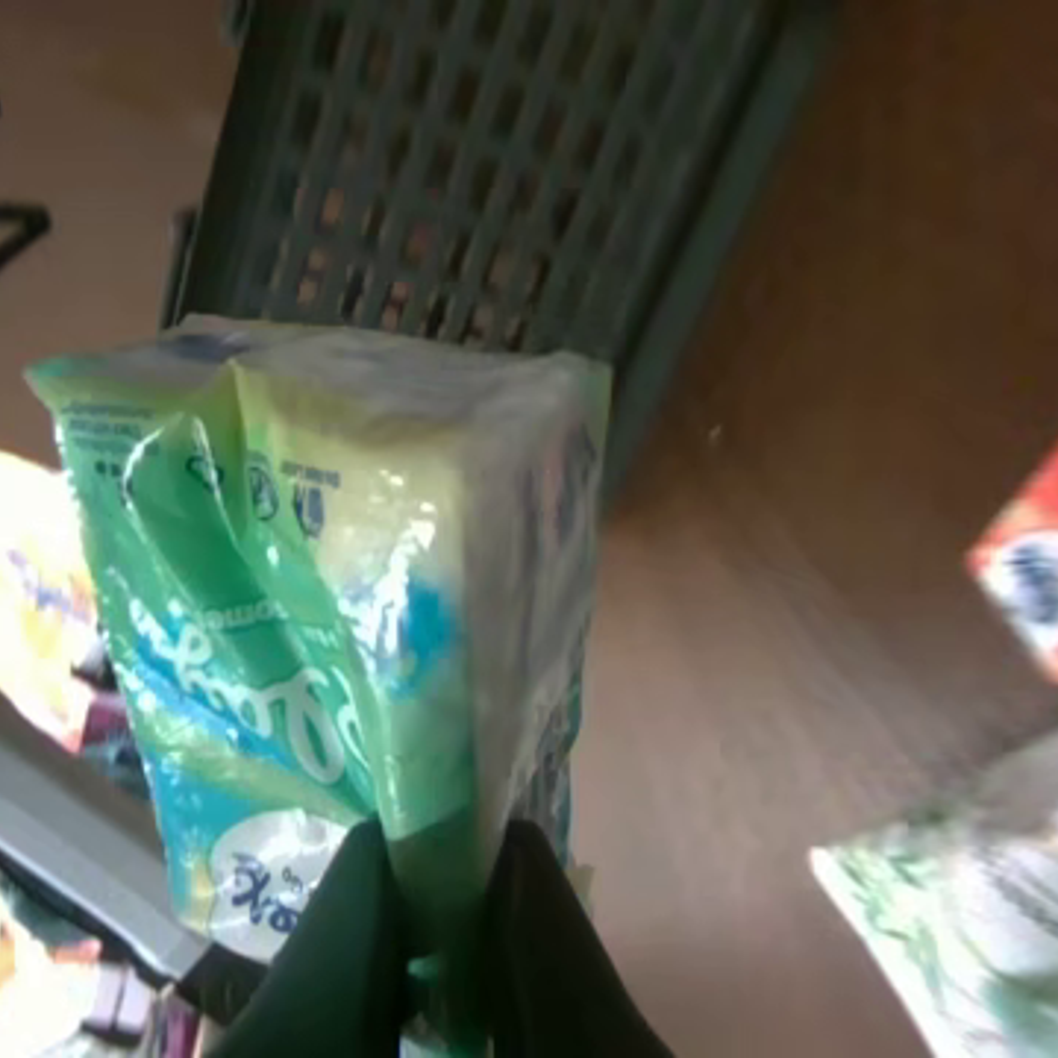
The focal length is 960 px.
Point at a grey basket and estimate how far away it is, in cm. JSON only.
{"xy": [492, 157], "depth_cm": 48.0}
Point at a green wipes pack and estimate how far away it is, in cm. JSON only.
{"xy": [421, 627], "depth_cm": 8.0}
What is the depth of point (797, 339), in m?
0.423
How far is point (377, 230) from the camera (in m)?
0.489
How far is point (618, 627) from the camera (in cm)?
52.0
